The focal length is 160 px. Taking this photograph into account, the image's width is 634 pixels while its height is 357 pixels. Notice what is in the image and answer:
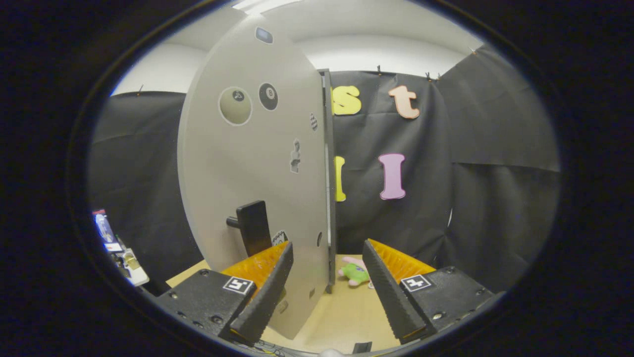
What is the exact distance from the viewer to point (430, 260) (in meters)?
0.821

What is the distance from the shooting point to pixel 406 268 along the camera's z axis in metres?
0.086

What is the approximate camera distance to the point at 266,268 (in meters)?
0.097

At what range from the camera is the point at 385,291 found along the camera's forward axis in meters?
0.077

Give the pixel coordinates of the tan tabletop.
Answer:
[342, 317]

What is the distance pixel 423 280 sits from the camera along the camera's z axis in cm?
6.4

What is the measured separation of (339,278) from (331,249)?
8.93 inches

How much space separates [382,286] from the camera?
8.3 centimetres

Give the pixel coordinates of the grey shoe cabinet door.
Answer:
[247,163]

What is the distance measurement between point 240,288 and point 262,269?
3.3cm

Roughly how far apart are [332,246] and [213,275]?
415mm

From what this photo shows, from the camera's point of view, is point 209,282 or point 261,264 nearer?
point 209,282

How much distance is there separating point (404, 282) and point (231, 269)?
11.1cm

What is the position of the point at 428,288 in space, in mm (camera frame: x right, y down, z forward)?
(58, 65, 55)

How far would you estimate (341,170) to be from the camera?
2.848 feet

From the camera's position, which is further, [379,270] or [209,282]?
[379,270]

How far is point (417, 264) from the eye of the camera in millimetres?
87

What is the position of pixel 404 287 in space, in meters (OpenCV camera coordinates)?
(0.046, 0.066, 0.064)
